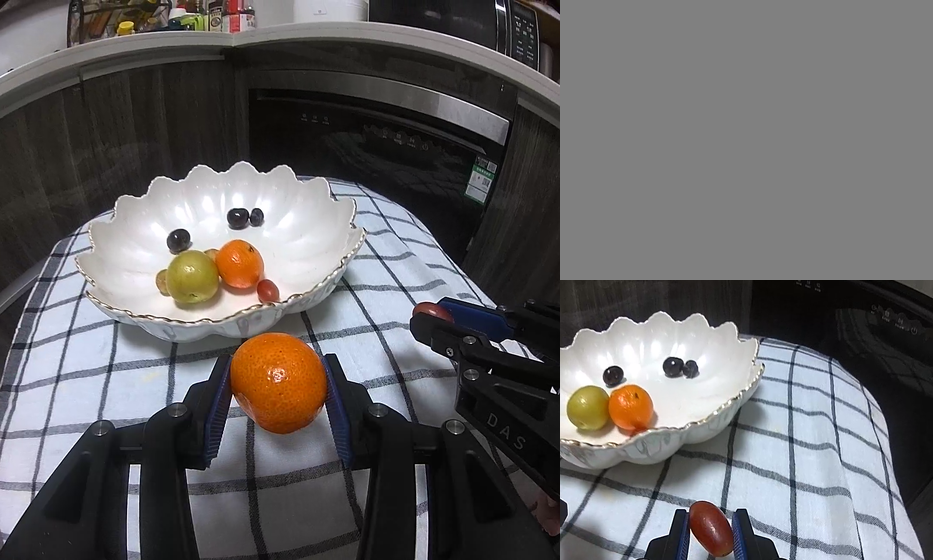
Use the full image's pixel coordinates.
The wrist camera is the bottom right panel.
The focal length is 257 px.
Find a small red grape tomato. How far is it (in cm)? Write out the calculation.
Position in the image: (710, 527)
Edge pixels: (696, 539), (726, 518)
Span in the image = √((726 - 696)² + (539 - 518)²) = 37 px
True span ≈ 1.7 cm
Distance from the camera = focal length · true span / span in the image = 257 · 1.7 / 37 = 11.8 cm
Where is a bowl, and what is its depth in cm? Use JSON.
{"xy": [727, 406], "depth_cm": 18.5}
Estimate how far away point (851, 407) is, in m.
0.285
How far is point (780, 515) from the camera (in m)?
0.194
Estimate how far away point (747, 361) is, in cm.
26.9
